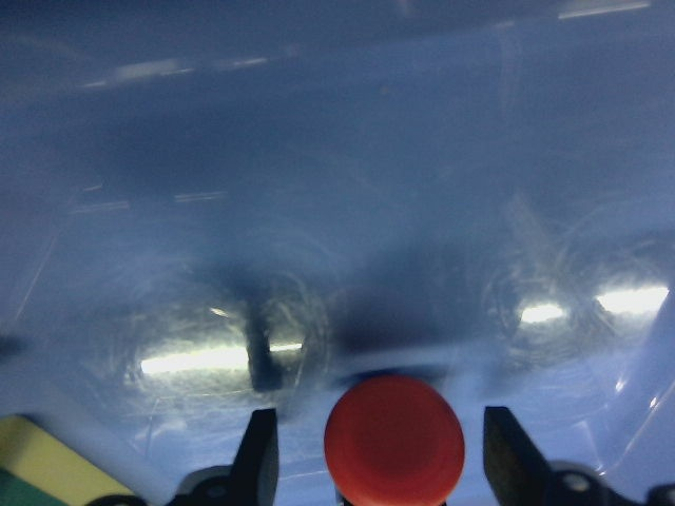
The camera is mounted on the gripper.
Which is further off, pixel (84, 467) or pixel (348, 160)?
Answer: pixel (84, 467)
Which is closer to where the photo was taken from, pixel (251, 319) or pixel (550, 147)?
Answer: pixel (550, 147)
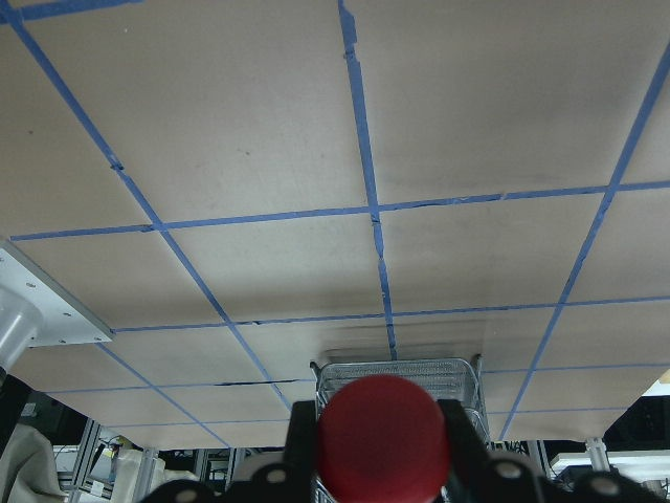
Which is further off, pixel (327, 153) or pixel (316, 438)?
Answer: pixel (327, 153)
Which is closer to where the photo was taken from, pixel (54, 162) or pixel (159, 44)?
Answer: pixel (159, 44)
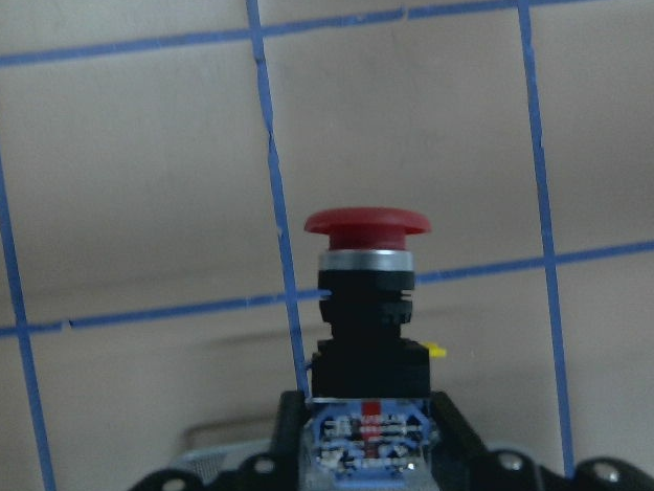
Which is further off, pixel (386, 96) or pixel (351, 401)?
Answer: pixel (386, 96)
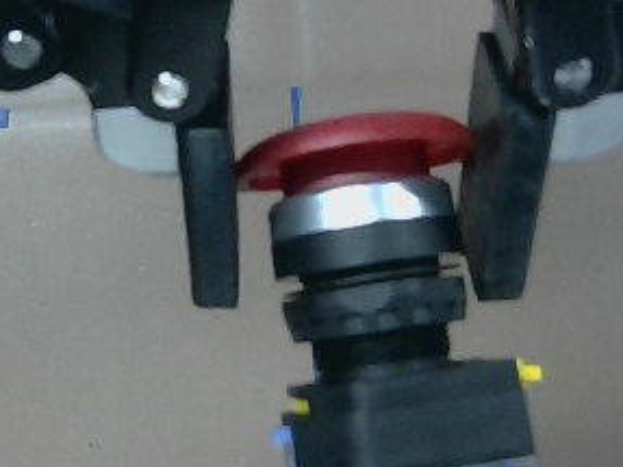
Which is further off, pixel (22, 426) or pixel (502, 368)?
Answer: pixel (22, 426)
